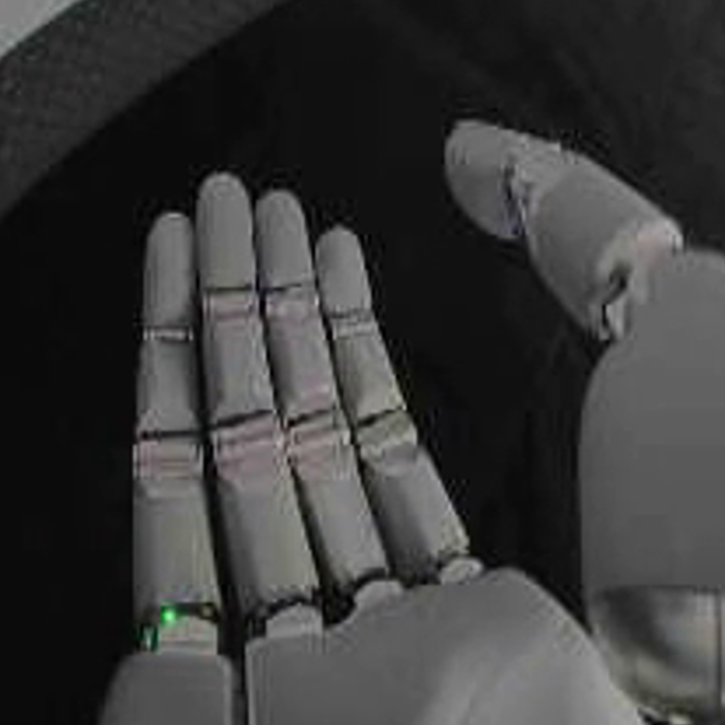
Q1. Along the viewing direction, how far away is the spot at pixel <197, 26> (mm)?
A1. 219 mm

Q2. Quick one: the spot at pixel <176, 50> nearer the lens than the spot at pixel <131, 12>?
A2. no

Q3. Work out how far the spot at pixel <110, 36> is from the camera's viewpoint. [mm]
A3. 177 mm

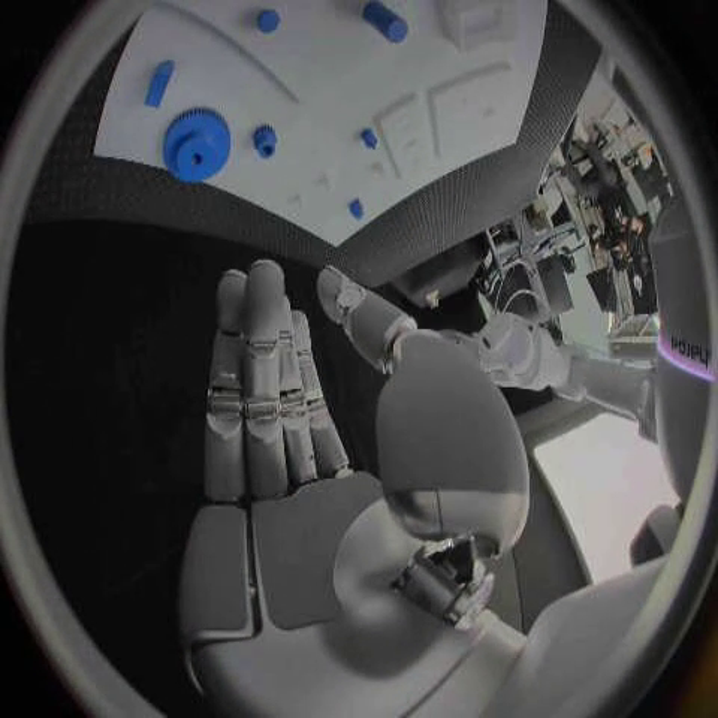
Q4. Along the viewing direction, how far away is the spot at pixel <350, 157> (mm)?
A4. 202 mm

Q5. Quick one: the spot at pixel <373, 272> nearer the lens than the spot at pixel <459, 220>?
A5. no

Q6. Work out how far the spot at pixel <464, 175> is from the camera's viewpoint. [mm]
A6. 288 mm

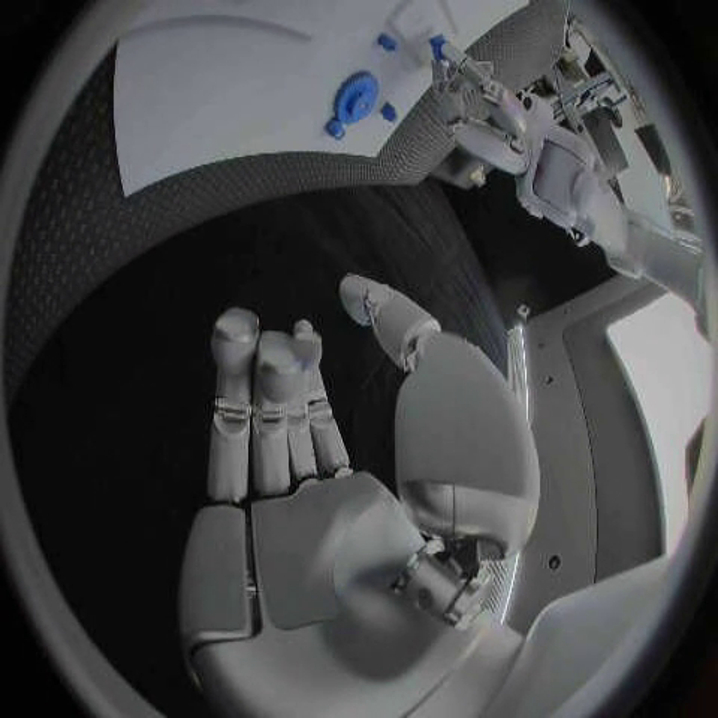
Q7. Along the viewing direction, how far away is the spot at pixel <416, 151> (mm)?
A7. 411 mm

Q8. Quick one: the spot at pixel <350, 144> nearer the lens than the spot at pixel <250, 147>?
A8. no

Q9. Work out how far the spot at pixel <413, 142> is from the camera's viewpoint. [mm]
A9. 358 mm

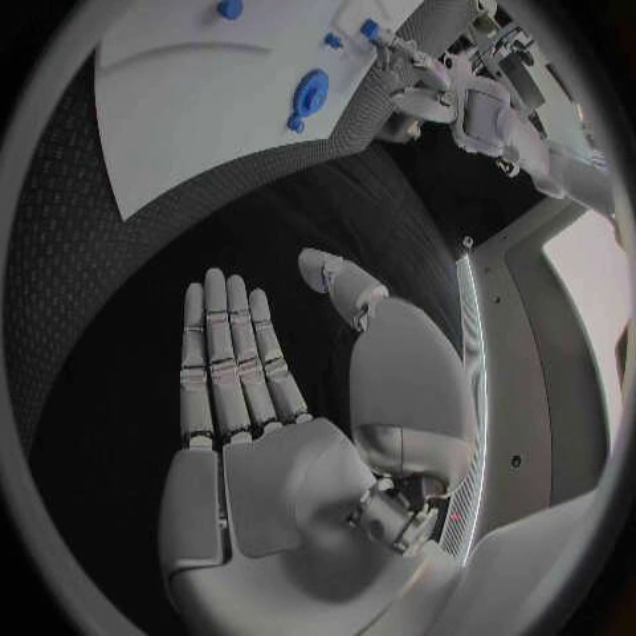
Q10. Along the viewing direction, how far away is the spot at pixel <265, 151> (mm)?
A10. 218 mm

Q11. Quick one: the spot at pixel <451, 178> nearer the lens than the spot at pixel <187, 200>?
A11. no

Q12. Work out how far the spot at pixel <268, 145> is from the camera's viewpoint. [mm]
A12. 208 mm

